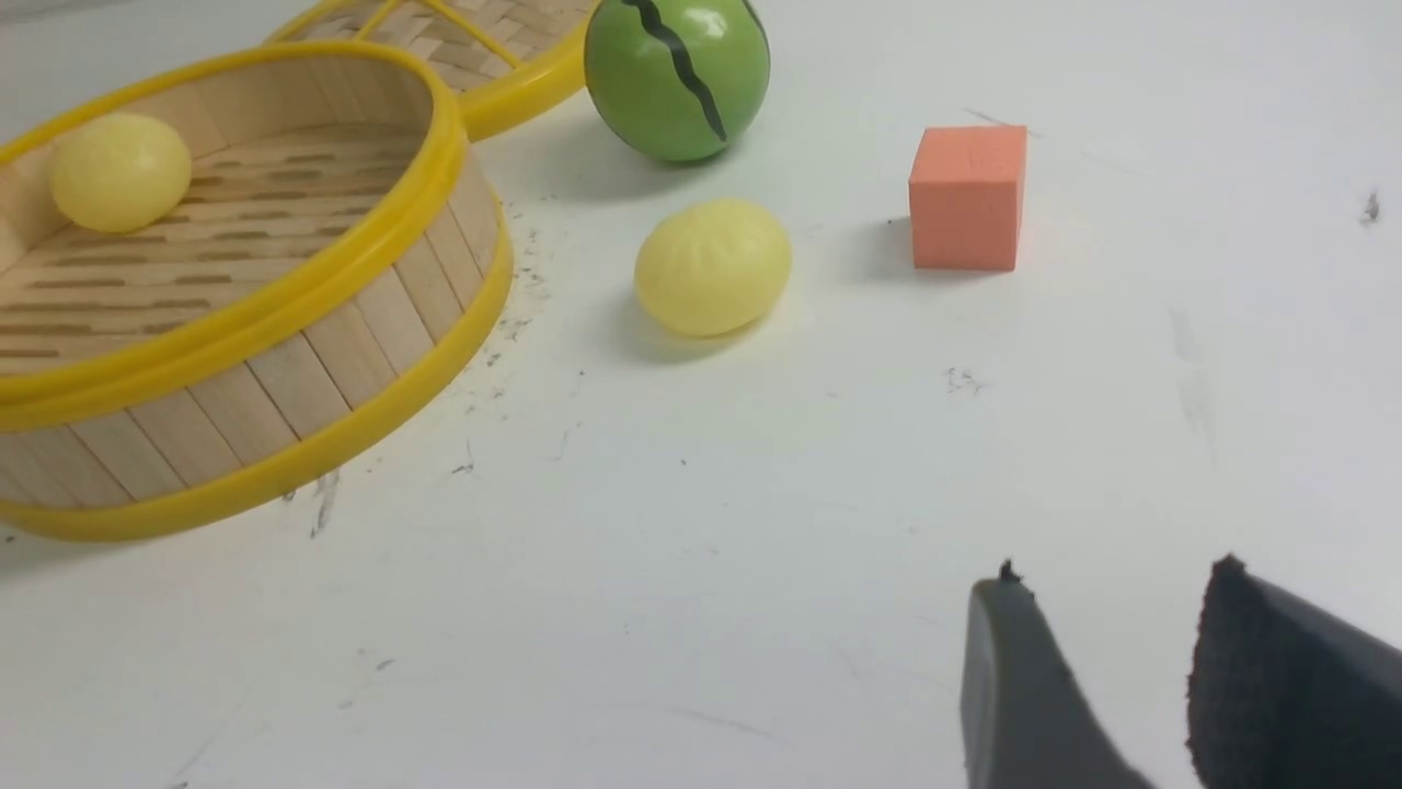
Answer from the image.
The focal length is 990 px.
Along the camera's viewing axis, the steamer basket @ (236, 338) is 29.1 cm out.
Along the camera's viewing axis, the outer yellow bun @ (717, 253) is 31.0 cm out.
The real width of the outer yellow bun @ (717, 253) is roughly 5.1 cm.
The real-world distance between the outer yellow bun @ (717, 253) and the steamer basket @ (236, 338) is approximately 14.4 cm.
